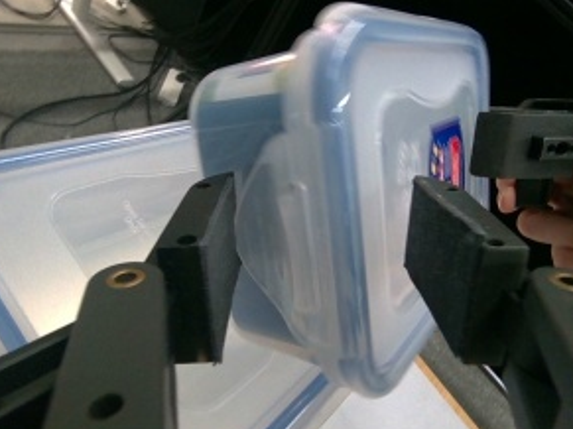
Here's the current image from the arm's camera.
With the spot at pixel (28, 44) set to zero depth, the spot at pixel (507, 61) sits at -47 centimetres.
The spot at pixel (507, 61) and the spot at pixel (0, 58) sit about 160 centimetres from each other.
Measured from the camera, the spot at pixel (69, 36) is 174 centimetres away.
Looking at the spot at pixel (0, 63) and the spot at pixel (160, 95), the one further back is the spot at pixel (160, 95).
